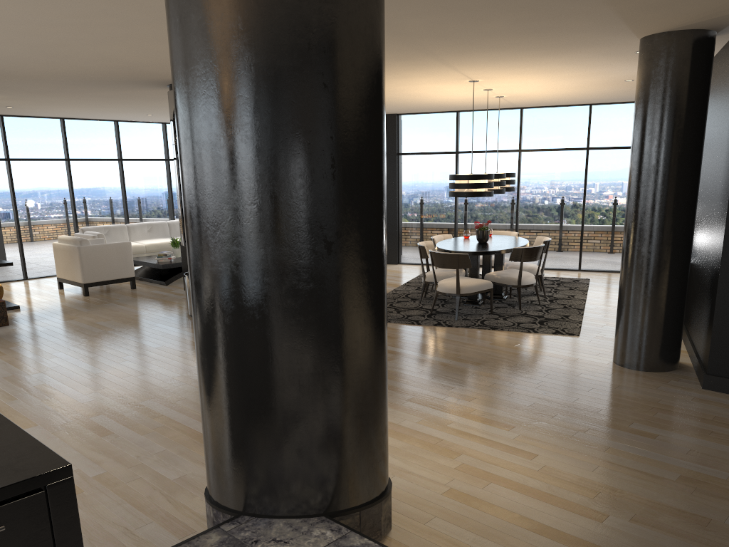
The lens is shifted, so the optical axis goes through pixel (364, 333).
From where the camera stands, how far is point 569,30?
476cm

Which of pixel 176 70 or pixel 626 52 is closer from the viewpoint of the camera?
pixel 176 70

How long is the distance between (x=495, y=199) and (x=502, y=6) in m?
7.28

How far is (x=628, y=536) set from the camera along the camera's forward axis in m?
3.04

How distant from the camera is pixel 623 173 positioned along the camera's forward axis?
33.7 ft

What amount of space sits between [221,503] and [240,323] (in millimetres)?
897

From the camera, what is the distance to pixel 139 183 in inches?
482

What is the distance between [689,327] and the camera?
6197 millimetres

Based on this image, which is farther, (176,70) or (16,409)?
(16,409)

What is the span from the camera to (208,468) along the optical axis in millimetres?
2967

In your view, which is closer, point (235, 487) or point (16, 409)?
point (235, 487)

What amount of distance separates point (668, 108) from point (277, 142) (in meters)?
3.85

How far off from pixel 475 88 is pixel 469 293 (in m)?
2.74

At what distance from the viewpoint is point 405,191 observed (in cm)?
1172

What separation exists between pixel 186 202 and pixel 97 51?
3.48 meters

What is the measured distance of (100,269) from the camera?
945 cm

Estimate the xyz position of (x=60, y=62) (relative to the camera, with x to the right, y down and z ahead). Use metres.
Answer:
(-2.76, -2.46, 5.69)

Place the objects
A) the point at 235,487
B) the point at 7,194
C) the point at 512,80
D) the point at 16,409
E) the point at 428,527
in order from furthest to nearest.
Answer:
1. the point at 7,194
2. the point at 512,80
3. the point at 16,409
4. the point at 428,527
5. the point at 235,487

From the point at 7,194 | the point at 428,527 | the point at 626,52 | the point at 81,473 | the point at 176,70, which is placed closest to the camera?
the point at 176,70

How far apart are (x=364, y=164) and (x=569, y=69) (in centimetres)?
504

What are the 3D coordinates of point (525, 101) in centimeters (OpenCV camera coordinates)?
(247, -358, 969)

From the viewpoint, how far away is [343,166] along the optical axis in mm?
2520

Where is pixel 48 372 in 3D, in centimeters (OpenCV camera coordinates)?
(-290, 35, 576)
